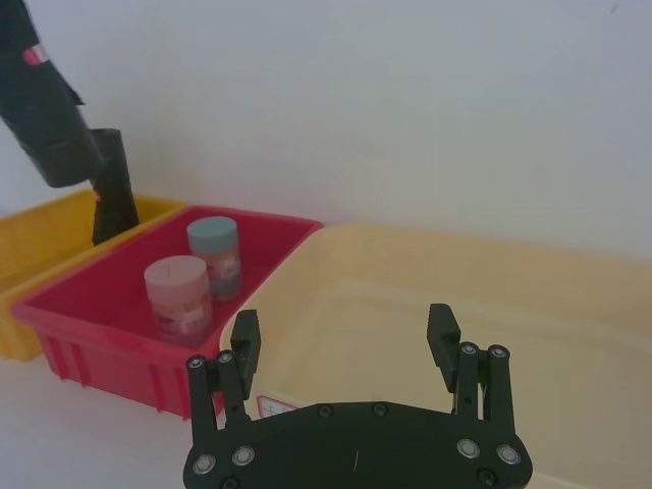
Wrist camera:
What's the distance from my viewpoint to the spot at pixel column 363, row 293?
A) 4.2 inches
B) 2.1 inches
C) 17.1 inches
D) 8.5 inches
C)
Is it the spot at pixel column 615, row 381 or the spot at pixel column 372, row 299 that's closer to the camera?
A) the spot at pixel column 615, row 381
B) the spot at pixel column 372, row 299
A)
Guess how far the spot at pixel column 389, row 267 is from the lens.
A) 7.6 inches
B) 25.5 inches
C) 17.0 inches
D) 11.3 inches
C)
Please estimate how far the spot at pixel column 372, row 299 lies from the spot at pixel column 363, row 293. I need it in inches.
0.5 inches
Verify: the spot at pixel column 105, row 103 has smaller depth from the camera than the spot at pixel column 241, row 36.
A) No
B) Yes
A)
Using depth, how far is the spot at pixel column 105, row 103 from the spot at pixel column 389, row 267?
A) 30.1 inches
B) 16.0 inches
B)
